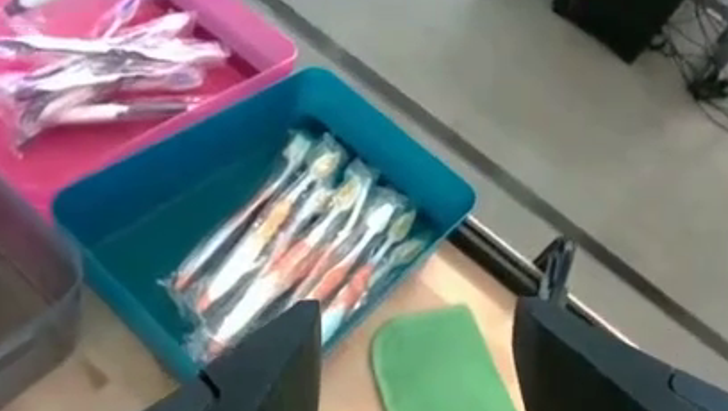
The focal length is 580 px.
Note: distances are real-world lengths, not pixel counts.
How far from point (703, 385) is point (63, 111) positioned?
464 mm

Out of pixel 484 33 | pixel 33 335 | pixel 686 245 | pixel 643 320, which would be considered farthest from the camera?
pixel 484 33

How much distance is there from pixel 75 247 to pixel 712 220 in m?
2.253

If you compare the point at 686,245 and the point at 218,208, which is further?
the point at 686,245

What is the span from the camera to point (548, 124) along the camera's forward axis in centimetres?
214.5

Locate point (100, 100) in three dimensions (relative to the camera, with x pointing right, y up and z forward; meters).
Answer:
(-0.210, 0.083, 0.470)

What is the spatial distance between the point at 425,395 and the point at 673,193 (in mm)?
2018

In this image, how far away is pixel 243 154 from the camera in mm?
490

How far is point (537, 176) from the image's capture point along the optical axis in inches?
76.65

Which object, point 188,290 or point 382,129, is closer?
point 188,290

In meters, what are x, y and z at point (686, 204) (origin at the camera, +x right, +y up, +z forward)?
(1.173, 0.003, 2.082)

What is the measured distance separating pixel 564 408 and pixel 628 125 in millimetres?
2451

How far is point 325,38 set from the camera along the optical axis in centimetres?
207.9

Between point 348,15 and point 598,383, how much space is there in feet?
7.389

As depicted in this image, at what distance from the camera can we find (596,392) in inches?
2.86

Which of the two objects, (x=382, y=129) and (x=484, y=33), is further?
(x=484, y=33)

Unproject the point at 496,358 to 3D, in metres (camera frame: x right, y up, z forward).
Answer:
(0.104, -0.119, 0.448)

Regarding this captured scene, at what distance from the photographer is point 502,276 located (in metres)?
0.494

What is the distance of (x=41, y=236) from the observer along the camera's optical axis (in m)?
0.346

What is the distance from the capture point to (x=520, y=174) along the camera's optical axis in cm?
193.0

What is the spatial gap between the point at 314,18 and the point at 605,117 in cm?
117.9

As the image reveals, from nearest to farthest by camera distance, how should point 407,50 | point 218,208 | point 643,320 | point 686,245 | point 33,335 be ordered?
point 33,335
point 218,208
point 643,320
point 686,245
point 407,50

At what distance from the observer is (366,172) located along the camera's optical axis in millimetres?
484
